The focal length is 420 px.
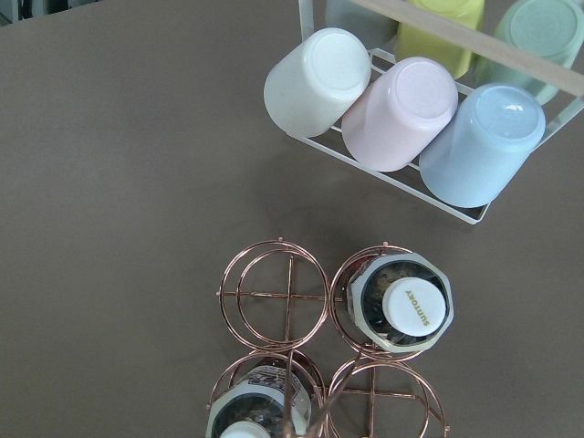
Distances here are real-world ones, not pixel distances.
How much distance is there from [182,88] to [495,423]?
490 mm

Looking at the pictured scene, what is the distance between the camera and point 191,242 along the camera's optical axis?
47.0cm

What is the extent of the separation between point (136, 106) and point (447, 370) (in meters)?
0.453

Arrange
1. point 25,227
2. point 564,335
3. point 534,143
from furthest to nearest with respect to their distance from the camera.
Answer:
point 25,227 → point 564,335 → point 534,143

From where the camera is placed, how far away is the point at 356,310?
1.080ft

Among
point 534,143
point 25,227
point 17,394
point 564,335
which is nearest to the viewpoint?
point 534,143

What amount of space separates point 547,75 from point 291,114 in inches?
7.22

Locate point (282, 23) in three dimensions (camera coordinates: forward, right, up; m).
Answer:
(0.510, -0.012, 0.238)

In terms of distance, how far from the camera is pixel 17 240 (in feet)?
1.609

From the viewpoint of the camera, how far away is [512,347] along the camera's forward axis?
418 mm

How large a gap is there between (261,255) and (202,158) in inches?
5.27

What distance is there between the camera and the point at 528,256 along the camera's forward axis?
0.432 meters

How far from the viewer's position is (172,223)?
476mm

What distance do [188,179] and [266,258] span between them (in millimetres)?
129

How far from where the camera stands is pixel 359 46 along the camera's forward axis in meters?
0.312

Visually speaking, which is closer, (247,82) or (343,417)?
(343,417)

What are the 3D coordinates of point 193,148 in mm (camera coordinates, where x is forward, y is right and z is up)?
(491, -114, 85)

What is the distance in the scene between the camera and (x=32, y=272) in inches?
18.95

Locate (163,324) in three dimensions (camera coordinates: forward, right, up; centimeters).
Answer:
(45.6, -13.8, -11.0)

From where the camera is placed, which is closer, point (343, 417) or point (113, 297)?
point (343, 417)

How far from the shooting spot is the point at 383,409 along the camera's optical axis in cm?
41.9

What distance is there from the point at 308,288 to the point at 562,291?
0.833ft

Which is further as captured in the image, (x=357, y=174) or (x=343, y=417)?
(x=357, y=174)
